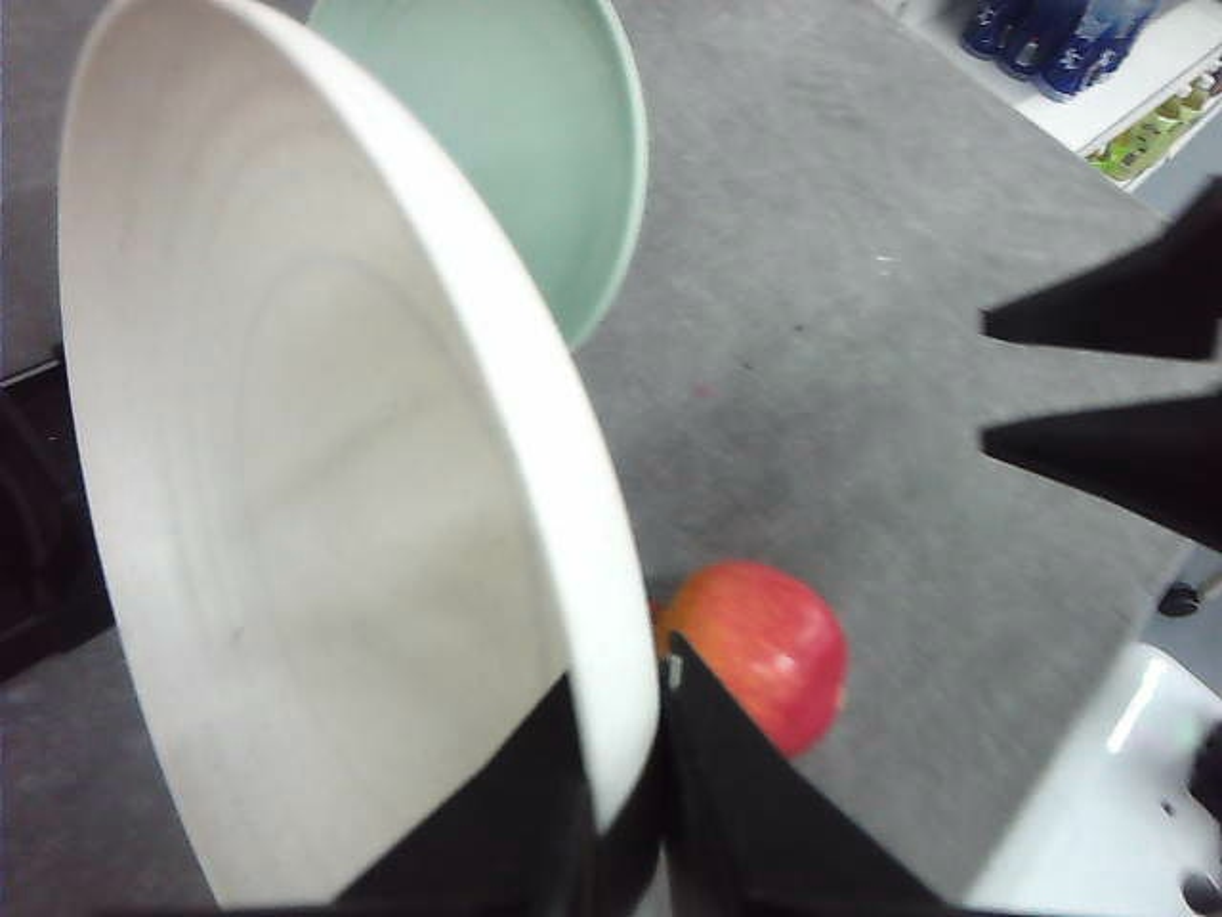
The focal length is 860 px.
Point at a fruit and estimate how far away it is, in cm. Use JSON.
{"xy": [766, 631], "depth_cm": 33.3}
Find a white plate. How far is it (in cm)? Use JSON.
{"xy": [363, 524], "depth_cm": 15.8}
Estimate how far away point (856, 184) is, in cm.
64.5
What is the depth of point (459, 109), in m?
0.398
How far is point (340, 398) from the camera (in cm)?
15.2
